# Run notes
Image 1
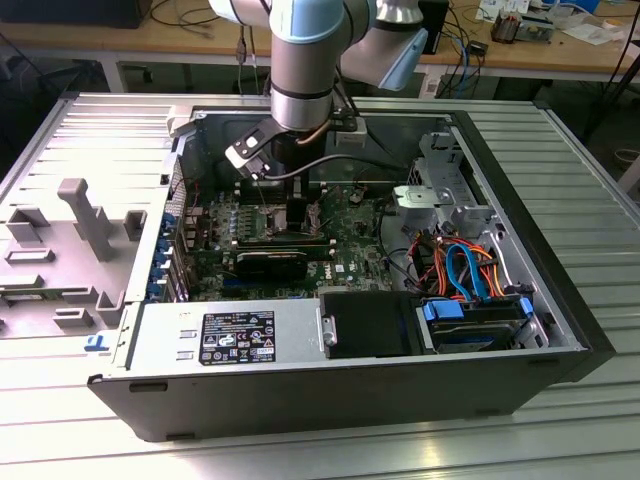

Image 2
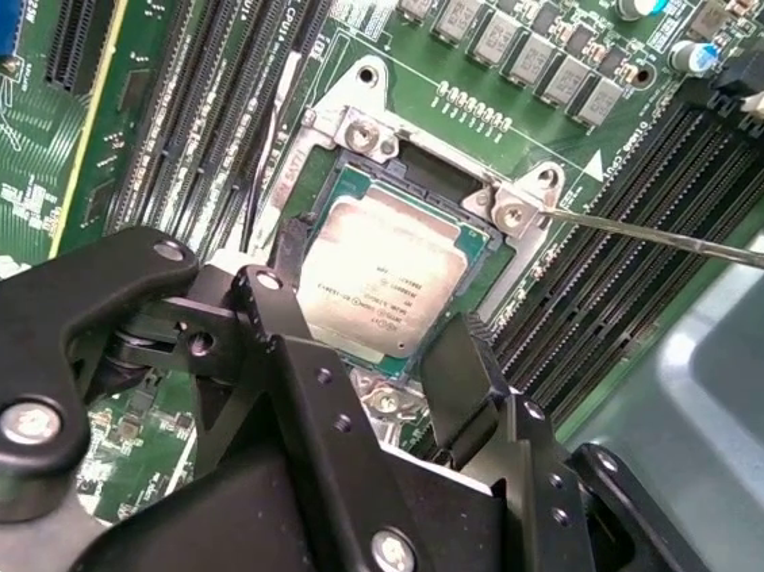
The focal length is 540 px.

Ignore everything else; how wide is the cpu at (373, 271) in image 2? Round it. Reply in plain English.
roughly 4 centimetres
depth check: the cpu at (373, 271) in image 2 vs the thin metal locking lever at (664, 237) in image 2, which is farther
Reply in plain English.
The cpu sits farther back.
